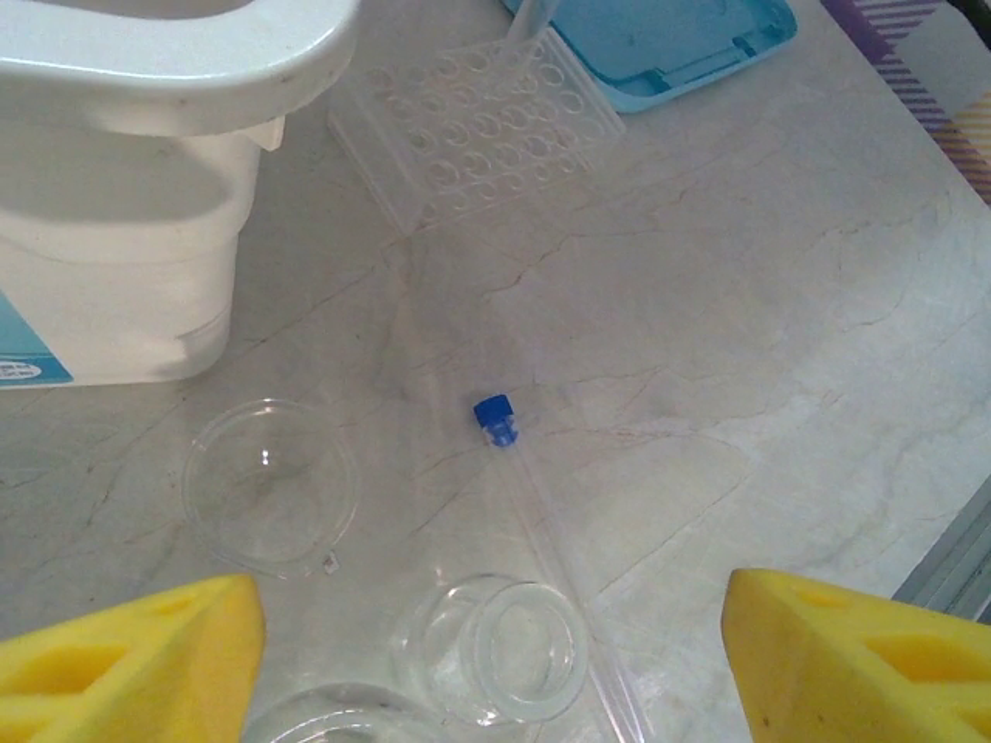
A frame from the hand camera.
Question: For the blue lid @ (x=648, y=50), give the up-or-down offset from the gripper's boresight in the wrist image. Report lengths in centimetres.
Answer: 9.0 centimetres up

Question: Looking at the image, does the sticker @ (x=28, y=362) sit to the right of the end effector? Reply YES or NO.
Answer: NO

Question: distance left right from fingers to the blue lid @ (x=648, y=50)? Report lengths in centimetres.
Answer: 10.9 centimetres to the right

